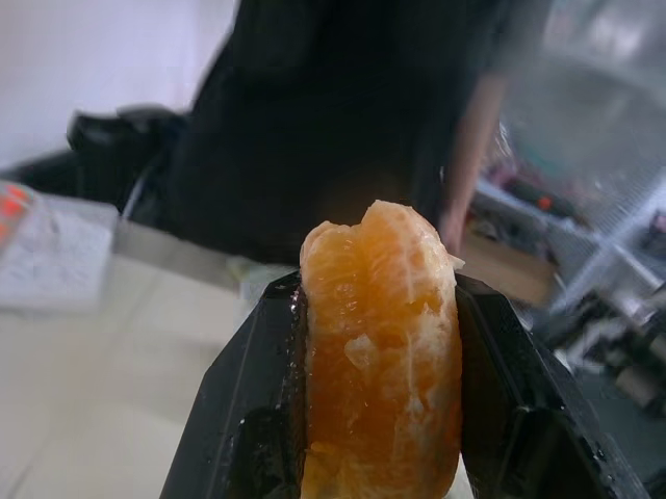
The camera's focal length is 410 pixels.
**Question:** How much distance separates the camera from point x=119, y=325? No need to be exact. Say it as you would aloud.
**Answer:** forty-one centimetres

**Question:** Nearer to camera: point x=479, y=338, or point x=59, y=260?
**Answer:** point x=479, y=338

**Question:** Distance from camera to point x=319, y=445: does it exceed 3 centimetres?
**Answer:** yep

